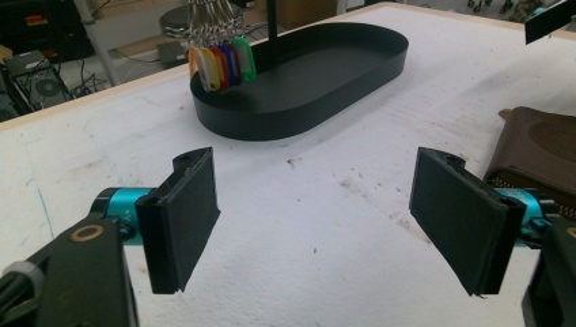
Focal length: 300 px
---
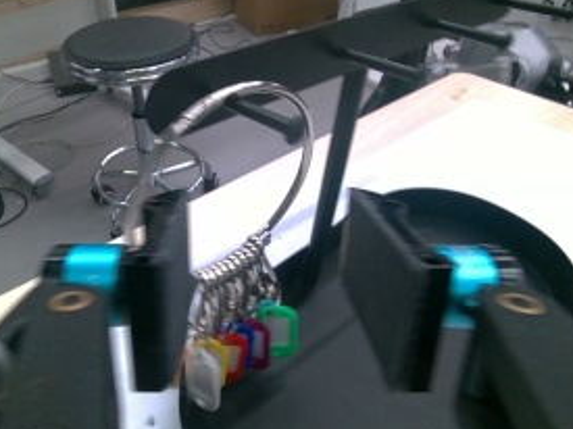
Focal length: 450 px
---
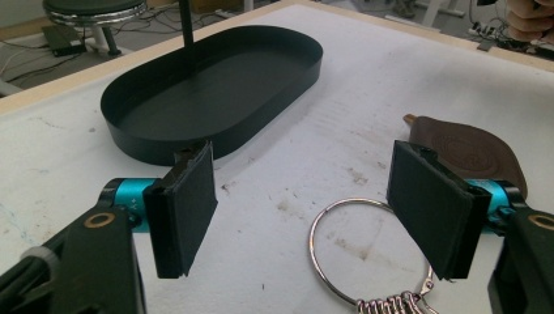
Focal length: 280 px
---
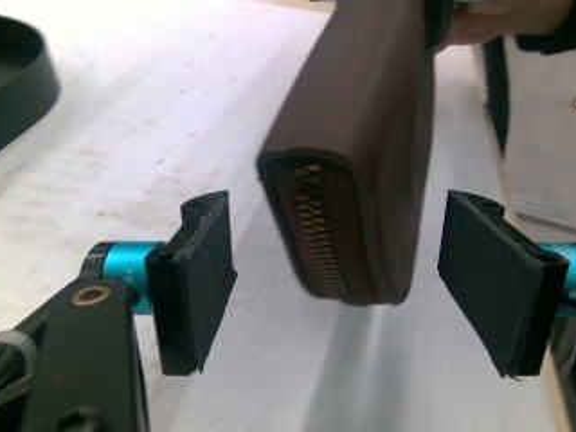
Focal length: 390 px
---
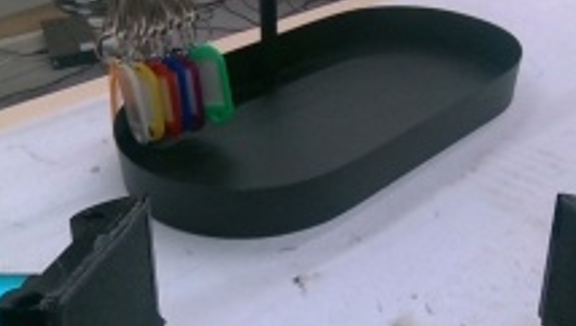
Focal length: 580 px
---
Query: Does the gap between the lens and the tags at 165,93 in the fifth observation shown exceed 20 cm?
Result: yes
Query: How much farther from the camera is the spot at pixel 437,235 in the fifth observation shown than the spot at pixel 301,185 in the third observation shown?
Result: 4.4 cm
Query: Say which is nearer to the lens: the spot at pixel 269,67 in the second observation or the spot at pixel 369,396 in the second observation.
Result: the spot at pixel 269,67 in the second observation
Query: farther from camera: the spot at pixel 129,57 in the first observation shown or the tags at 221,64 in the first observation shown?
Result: the spot at pixel 129,57 in the first observation shown
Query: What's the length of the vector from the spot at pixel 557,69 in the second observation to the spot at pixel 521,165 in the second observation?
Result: 166.8 cm
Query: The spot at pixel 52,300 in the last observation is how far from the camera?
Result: 6.8 cm
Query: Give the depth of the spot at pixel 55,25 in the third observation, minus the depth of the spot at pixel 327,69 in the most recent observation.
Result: 145.8 cm
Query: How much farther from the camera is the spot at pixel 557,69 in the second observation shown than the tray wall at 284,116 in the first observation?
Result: 160.2 cm
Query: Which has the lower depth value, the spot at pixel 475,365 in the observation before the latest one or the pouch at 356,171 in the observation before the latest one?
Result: the pouch at 356,171 in the observation before the latest one
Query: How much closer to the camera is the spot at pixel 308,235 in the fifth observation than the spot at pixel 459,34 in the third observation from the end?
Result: 208.6 cm
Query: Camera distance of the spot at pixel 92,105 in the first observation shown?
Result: 33.9 cm
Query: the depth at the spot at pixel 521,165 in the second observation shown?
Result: 47.9 cm
